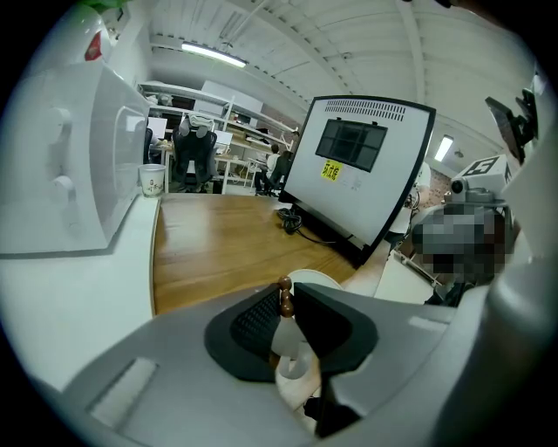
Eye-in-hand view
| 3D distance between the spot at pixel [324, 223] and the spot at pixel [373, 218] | 170 millimetres. |
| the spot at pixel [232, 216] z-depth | 389 millimetres. |
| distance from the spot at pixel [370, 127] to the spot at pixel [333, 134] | 119 millimetres. |
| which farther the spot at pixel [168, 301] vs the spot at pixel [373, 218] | The spot at pixel [373, 218]. |
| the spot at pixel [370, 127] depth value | 278 millimetres. |
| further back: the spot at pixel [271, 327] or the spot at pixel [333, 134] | The spot at pixel [333, 134]. |
